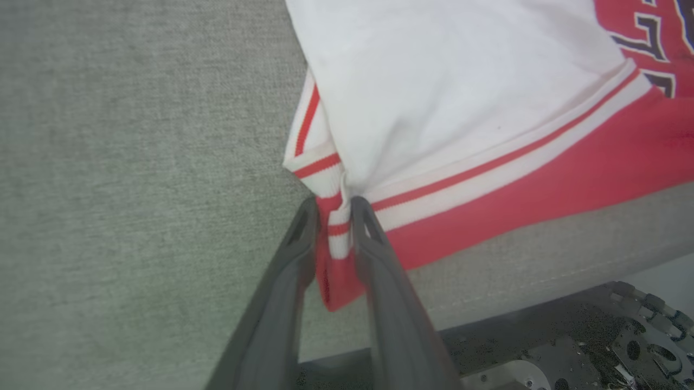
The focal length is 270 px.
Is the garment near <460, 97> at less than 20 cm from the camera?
yes
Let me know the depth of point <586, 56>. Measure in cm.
approximately 12.1 cm
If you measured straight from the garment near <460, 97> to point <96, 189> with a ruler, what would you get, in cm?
approximately 14.2 cm
